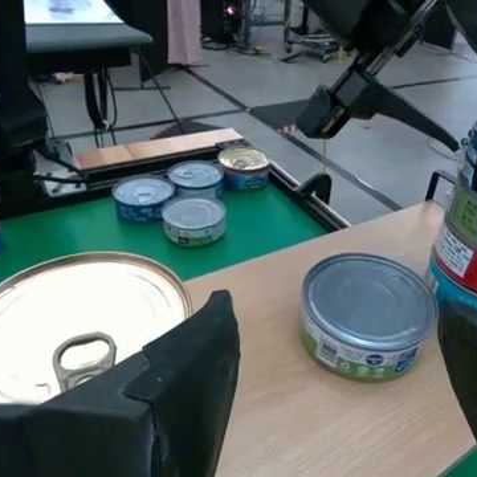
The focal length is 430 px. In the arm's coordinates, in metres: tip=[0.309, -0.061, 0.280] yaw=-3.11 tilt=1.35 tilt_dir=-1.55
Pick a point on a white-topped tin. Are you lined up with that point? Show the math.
White-topped tin: at (60, 337)
Spot straight below the gripper: below the image
Offset right in the image ≈ -0.100 m
Offset up in the image ≈ 0.034 m
Image right, in the arm's axes = (cos(yaw), sin(yaw)) = (cos(-3.11), sin(-3.11)) = (-1.000, -0.032)
Image up, in the arm's axes = (-sin(yaw), cos(yaw)) = (0.032, -1.000)
Move = offset right × image right + offset up × image up = -0.100 × (-1.000, -0.032) + 0.034 × (0.032, -1.000) = (0.101, -0.031) m
New position = tip + move = (0.309, -0.061) + (0.101, -0.031) = (0.410, -0.092) m
Length of the move = √(0.101² + (-0.031)²) = 0.106 m
Lined up (within 0.02 m)? 0.106 ≥ 0.02, so no
